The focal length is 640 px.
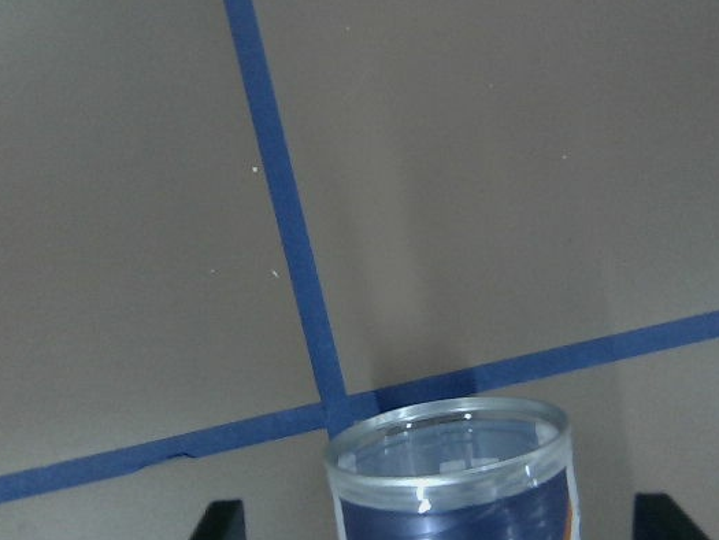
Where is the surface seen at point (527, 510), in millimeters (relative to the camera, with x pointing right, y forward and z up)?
(43, 161, -62)

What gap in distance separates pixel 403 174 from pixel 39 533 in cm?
18.7

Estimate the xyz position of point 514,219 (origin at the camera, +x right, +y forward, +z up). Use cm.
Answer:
(5.6, 23.0, 1.8)

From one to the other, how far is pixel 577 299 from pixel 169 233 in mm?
150

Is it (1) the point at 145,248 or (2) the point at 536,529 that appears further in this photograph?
(1) the point at 145,248

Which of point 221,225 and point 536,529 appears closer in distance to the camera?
point 536,529

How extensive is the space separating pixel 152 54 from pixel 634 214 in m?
0.183

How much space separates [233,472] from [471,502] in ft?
0.350

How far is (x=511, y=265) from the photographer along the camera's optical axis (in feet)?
0.757

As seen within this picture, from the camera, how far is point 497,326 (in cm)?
23.1

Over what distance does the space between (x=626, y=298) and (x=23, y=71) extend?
0.232 metres

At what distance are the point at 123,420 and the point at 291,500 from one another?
6.8 centimetres

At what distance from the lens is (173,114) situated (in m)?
0.231

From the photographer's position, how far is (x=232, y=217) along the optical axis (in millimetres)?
232

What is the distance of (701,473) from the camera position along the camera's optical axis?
231 mm

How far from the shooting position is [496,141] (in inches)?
9.06

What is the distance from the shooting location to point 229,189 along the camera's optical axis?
232 millimetres

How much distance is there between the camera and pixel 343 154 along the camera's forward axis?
0.231m

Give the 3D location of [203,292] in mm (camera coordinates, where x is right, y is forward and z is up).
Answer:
(-56, 233, -8)

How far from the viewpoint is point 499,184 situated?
0.230 m
